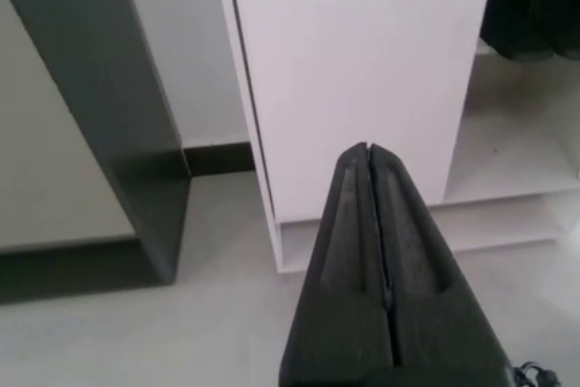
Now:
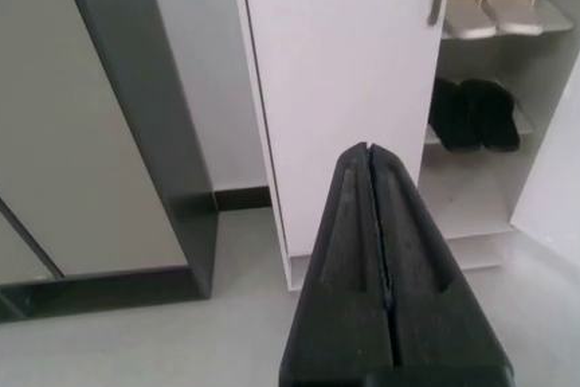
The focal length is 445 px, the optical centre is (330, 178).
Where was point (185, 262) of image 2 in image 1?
[131, 232]
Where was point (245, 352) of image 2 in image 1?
[218, 357]
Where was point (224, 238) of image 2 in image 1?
[197, 209]
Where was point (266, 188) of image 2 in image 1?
[250, 149]
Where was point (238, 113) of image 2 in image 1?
[210, 36]
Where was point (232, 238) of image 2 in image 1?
[208, 209]
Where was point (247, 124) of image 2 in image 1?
[223, 52]
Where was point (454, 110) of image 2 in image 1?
[509, 12]
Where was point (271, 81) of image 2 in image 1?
out of view
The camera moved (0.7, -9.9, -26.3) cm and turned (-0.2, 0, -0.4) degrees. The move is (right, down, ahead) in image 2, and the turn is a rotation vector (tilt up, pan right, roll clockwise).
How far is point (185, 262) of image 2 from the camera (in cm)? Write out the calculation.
In image 1: (131, 232)
Lens distortion: small
With the camera's turn undone = (131, 232) rotated by (0.2, 0, 0.4) degrees = (131, 229)
Disparity in x = 131 - 185 = -54 px
Pixels from centre = 131 - 330 = -199 px
Depth = (focal length · move right - pixels from centre · move ahead) / disparity = (445 · 0.7 - (-199) · (-26.3)) / (-54) = (311.5 - 5233.7) / (-54) = -4922.2 / (-54) = 91.2 cm
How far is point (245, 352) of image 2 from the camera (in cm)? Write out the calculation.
In image 1: (218, 357)
Lens distortion: small
With the camera's turn undone = (218, 357) rotated by (0.2, 0, 0.4) degrees = (217, 354)
Disparity in x = 217 - 245 = -28 px
Pixels from centre = 217 - 330 = -113 px
Depth = (focal length · move right - pixels from centre · move ahead) / disparity = (445 · 0.7 - (-113) · (-26.3)) / (-28) = (311.5 - 2971.9) / (-28) = -2660.4 / (-28) = 95.0 cm
